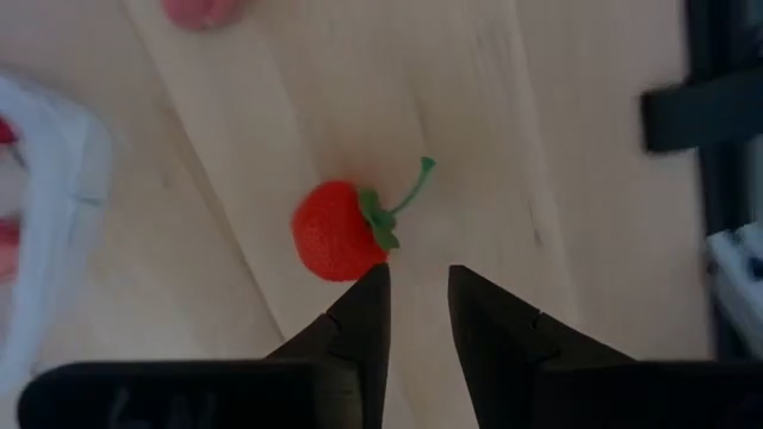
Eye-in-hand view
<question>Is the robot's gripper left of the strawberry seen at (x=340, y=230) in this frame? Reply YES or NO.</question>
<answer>NO</answer>
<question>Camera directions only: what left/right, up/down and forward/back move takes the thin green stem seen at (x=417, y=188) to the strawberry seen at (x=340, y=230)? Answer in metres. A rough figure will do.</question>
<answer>0.03 to the left, 0.02 down and 0.02 back</answer>
